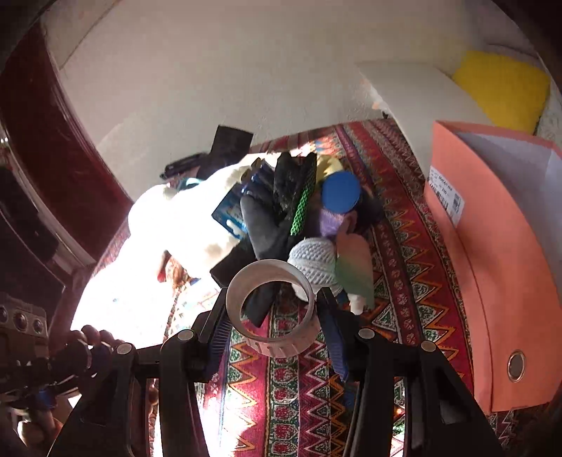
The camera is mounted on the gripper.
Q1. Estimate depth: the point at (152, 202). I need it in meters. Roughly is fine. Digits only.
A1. 0.37

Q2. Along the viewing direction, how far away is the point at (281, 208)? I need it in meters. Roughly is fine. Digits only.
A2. 0.28

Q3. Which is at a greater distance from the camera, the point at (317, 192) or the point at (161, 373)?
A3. point at (317, 192)

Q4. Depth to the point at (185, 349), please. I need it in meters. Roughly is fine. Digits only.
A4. 0.06

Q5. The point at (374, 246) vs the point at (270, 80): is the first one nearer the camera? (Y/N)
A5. Y

